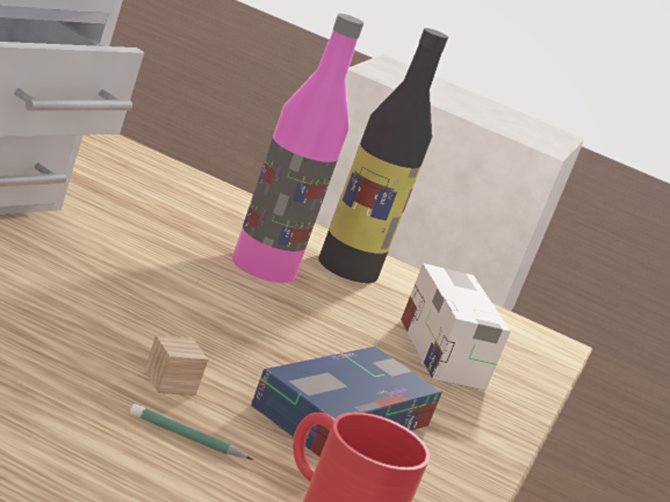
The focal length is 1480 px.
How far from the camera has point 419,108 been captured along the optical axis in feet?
5.471

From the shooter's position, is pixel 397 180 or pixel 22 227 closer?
pixel 22 227

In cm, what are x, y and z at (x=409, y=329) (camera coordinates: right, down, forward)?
(8.2, 8.7, 163.4)

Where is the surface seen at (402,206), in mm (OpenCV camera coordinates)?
(78, -51, 1710)

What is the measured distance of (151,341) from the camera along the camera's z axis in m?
1.405

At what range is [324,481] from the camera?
117.1 cm

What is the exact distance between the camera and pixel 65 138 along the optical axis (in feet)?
5.118

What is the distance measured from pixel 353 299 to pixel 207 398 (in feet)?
1.219

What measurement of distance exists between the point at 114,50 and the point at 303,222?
0.293 m

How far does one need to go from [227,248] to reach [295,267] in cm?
8.9

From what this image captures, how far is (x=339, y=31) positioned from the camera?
1564 mm

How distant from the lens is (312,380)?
1351 millimetres

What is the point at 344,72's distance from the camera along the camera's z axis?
5.190ft

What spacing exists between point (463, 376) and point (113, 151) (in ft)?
1.893

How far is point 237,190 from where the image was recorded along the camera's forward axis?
6.168 feet

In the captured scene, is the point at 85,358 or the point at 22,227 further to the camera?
the point at 22,227

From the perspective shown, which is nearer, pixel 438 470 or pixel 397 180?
pixel 438 470

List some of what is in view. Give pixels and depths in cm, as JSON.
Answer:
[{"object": "mug", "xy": [358, 484], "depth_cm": 115.2}, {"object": "cube", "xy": [175, 365], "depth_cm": 131.0}, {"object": "pen", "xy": [186, 431], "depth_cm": 125.5}, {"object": "bottle", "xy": [299, 165], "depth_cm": 159.1}]
